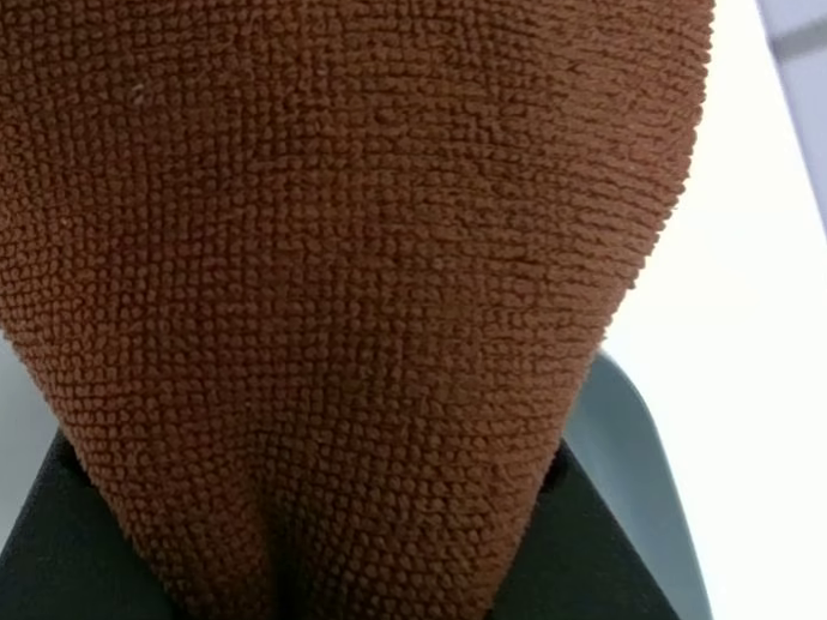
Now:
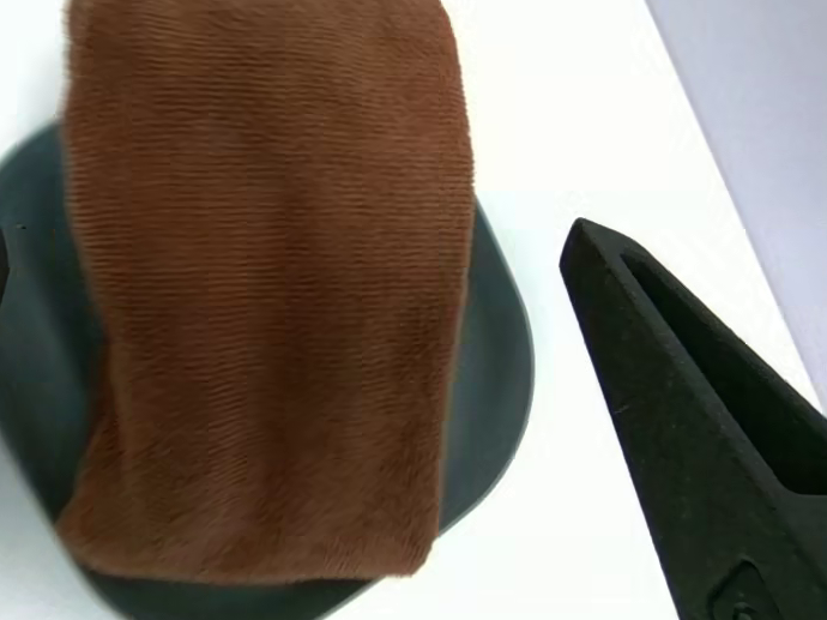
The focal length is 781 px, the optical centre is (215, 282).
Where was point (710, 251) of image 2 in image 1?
out of view
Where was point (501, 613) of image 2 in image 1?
out of view
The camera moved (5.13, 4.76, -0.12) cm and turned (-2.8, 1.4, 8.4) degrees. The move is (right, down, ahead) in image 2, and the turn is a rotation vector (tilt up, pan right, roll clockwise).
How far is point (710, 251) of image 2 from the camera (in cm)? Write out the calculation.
Match in image 1: out of view, so can't triangulate
Depth by eye ≈ 28.3 cm
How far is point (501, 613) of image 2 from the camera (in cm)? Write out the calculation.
Match in image 1: out of view, so can't triangulate
Depth by eye ≈ 24.2 cm
